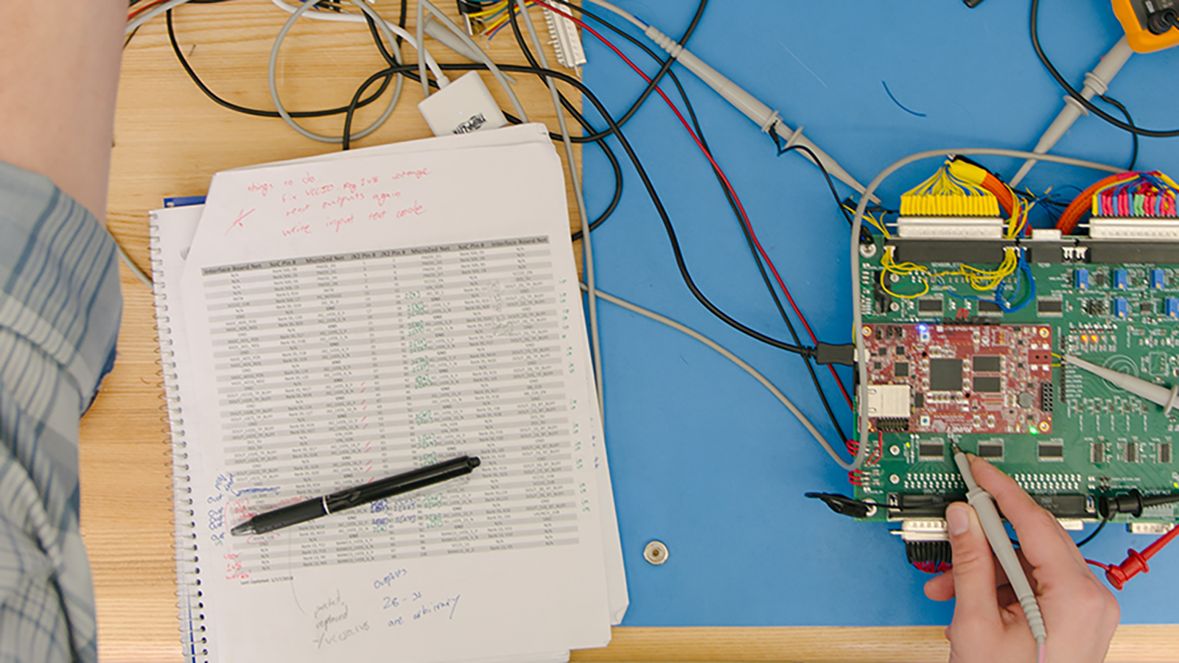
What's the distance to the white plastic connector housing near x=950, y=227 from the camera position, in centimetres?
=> 38.7 cm
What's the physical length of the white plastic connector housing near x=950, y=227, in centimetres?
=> 5.7 cm
